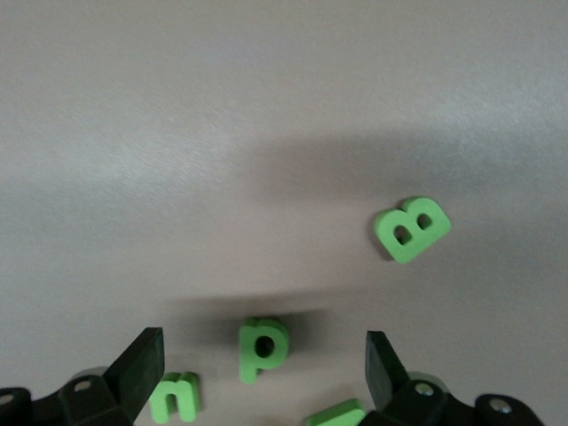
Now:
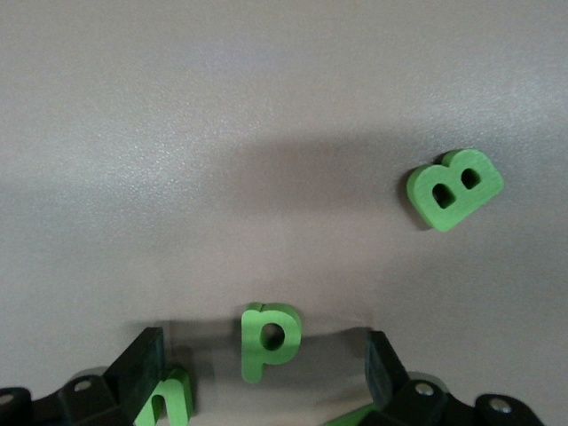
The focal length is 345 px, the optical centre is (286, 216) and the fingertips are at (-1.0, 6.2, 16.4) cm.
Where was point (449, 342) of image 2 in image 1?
[410, 350]
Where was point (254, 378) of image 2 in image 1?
[250, 380]
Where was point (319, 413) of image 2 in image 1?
[304, 408]
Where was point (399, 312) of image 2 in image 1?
[369, 326]
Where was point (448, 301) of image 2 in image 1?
[409, 317]
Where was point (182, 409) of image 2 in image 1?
[191, 405]
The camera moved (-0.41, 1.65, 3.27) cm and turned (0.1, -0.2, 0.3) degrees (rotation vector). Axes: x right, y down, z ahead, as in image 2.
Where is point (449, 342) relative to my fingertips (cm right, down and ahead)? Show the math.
In image 1: (410, 350)
Lens distortion: small
Corrected for the turn = (410, 350) rotated by (-0.1, 0.2, -0.3) degrees = (412, 350)
Parallax in x = 412 - 449 = -37 px
Pixels from centre = 412 - 286 = 126 px
Depth = (focal length * move right - pixels from centre * move ahead) / parallax = (345 * (-0.41) - 126 * 3.27) / (-37) = (-141.45 - 412.02) / (-37) = -553.47 / (-37) = 15.0 cm
Right of the camera = (x - centre x) * depth / focal length = (449 - 286) * 15.0 / 345 = 7.1 cm
Down from the camera = (y - centre y) * depth / focal length = (342 - 216) * 15.0 / 345 = 5.5 cm
From the fingertips = (right, down, depth) - fingertips = (7.1, 5.5, 15.0) - (-1.0, 6.2, 16.4) = (8.1, -0.7, -1.4) cm
Between the fingers? no
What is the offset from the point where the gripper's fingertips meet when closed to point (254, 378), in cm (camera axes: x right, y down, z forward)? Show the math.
In image 1: (250, 380)
Lens distortion: small
Corrected for the turn = (250, 380) rotated by (-0.1, 0.2, -0.3) degrees = (252, 381)
Parallax in y = 381 - 378 = 3 px, too small to triangulate
Depth ~ 14.5 cm
Right of the camera = (x - centre x) * depth / focal length = (254 - 286) * 14.5 / 345 = -1.3 cm
Down from the camera = (y - centre y) * depth / focal length = (378 - 216) * 14.5 / 345 = 6.8 cm
From the fingertips = (right, down, depth) - fingertips = (-1.3, 6.8, 14.5) - (-1.0, 6.2, 16.4) = (-0.3, 0.6, -1.9) cm
Between the fingers? yes
